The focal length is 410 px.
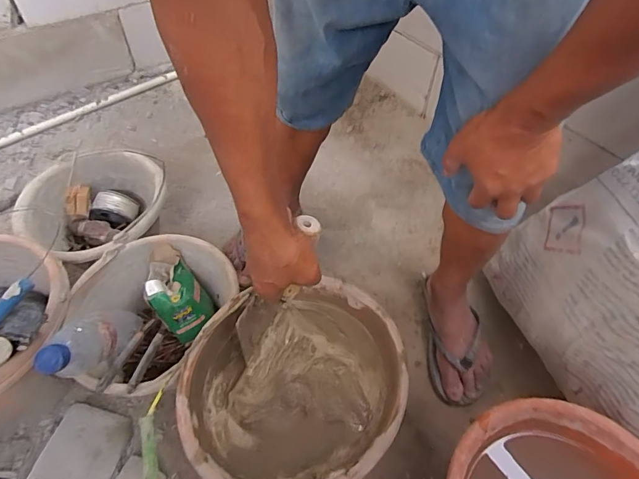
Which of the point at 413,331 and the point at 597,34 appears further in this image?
the point at 413,331

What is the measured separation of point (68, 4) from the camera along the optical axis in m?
1.05

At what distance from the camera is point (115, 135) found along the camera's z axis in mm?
1118

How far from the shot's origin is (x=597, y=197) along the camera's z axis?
1.741 feet

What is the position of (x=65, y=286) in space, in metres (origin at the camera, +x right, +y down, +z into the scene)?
(-0.369, 0.066, 0.624)

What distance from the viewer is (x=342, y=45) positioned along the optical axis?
0.52 metres

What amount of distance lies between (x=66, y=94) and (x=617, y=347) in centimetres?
141.6

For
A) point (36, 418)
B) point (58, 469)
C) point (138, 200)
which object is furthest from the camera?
point (138, 200)

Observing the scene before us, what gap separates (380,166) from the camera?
1.07m

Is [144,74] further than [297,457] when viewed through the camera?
Yes

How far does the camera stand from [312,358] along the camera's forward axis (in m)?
0.61

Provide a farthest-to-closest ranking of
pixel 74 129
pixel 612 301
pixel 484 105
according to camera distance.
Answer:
pixel 74 129, pixel 612 301, pixel 484 105

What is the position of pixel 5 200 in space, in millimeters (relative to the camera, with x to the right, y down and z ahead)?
(-724, -95, 971)

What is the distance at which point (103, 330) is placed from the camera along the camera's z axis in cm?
57.4

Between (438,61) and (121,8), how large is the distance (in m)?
0.90

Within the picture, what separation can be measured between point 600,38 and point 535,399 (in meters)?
0.43

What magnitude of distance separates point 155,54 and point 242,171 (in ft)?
3.69

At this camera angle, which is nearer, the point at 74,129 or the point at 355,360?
the point at 355,360

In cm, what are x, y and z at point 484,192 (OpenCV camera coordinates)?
(18.2, -5.3, 44.8)

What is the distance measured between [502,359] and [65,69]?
1.33 m

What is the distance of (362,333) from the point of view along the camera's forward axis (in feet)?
2.10

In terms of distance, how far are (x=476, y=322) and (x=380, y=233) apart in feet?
0.92

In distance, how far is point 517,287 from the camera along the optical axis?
69.9cm
